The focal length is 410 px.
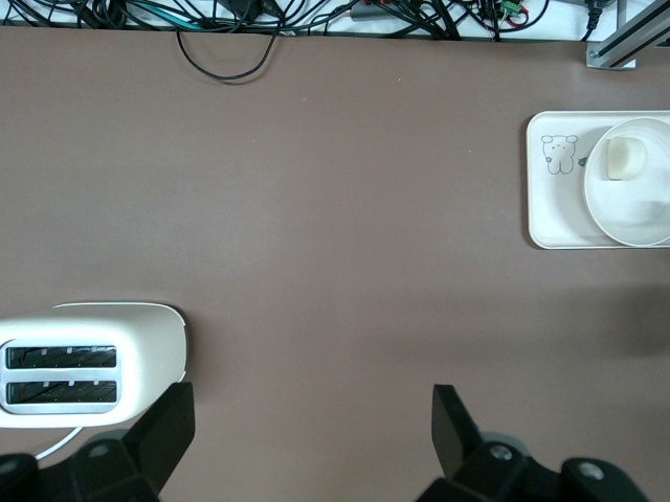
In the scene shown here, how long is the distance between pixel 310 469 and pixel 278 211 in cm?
41.5

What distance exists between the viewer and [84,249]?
641mm

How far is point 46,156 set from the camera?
64.1 cm

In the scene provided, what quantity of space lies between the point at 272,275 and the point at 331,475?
334 millimetres

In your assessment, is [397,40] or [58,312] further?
[397,40]

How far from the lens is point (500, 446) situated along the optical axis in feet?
0.351

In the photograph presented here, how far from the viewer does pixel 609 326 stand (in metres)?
0.661

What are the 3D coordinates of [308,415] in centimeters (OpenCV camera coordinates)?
(-4.8, 25.6, 64.7)

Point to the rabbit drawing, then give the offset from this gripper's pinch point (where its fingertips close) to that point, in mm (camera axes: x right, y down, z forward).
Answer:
(560, 153), offset (374, -230, 495)

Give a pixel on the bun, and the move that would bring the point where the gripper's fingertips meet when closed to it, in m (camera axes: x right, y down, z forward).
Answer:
(627, 159), offset (0.471, -0.215, 0.476)

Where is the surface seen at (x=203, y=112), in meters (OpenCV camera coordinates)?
(-0.216, -0.230, 0.649)

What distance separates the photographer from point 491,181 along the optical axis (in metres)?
0.659

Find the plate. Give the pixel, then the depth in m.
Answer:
[627, 225], 0.658 m

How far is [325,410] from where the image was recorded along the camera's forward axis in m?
0.648

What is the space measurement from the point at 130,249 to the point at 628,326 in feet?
2.689

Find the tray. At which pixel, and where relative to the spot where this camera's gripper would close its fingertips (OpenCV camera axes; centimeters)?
(555, 225), offset (36.4, -11.1, 49.2)

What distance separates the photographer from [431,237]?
0.656 meters

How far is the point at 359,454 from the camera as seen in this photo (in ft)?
2.127

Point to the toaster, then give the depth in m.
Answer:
[94, 355], 0.518 m

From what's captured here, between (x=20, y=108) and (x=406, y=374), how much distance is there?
0.750m

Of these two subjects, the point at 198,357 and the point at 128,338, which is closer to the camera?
the point at 128,338

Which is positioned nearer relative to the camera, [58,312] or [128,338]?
[128,338]
